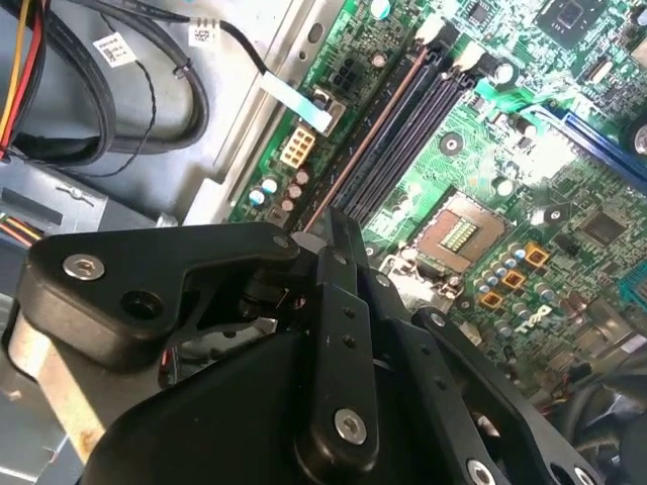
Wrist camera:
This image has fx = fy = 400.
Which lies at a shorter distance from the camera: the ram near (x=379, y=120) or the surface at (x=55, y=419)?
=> the surface at (x=55, y=419)
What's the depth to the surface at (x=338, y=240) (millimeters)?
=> 135 millimeters
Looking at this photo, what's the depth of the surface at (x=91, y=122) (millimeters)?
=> 211 millimeters
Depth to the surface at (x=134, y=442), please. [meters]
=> 0.053 meters
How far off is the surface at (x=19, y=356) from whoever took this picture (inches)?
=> 2.8 inches
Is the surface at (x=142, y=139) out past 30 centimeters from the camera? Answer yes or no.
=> no
